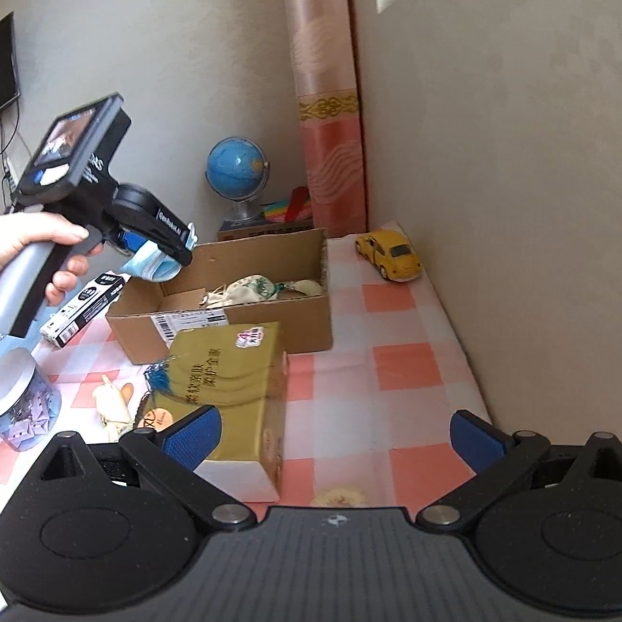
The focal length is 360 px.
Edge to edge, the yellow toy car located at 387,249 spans 2.1 in.
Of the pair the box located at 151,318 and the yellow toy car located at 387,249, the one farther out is the yellow toy car.
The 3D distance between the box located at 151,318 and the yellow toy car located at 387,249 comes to 10.8 in.
